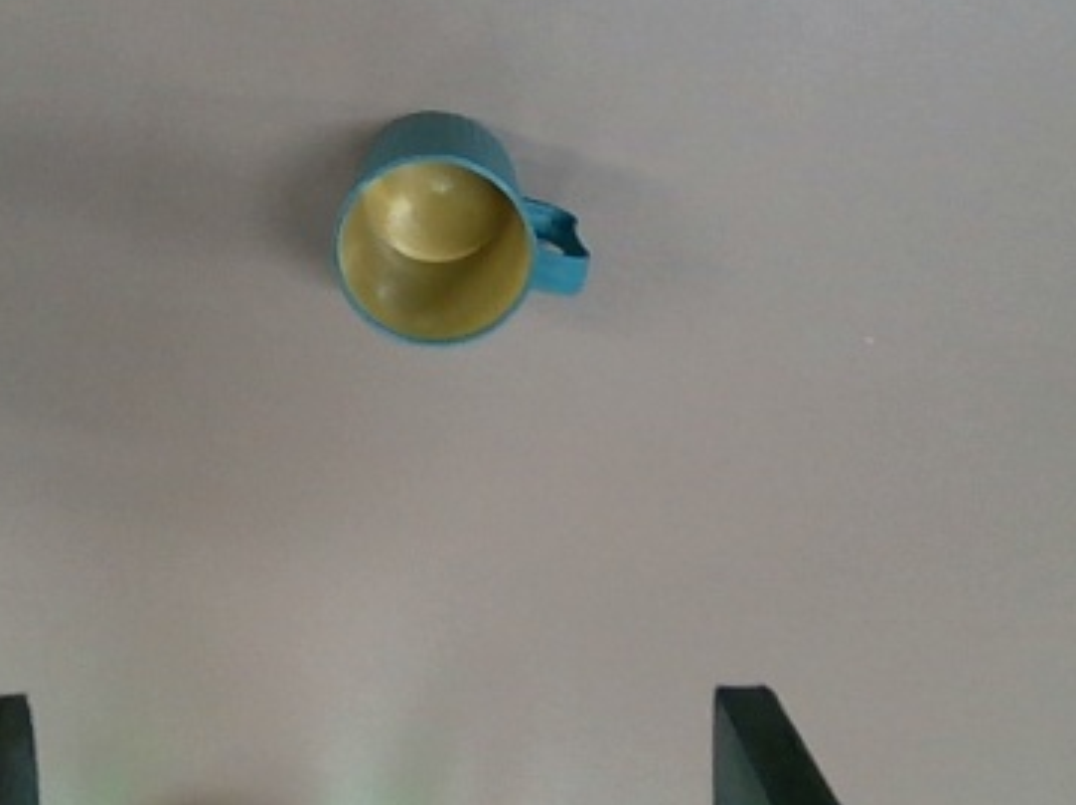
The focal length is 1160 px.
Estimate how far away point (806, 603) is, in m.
0.629
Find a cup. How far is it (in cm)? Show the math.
Pixel: (439, 248)
Endpoints: (401, 121), (492, 329)
Span in pixels = sqrt((492 - 401)**2 + (329 - 121)**2) = 227 px
Actual span ~ 10.2 cm
Depth = focal length * actual span / span in pixels = 1160 * 10.2 / 227 = 52.1 cm
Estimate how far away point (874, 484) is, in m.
0.603
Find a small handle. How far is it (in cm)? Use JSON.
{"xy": [558, 272], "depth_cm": 48.7}
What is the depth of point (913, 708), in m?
0.652
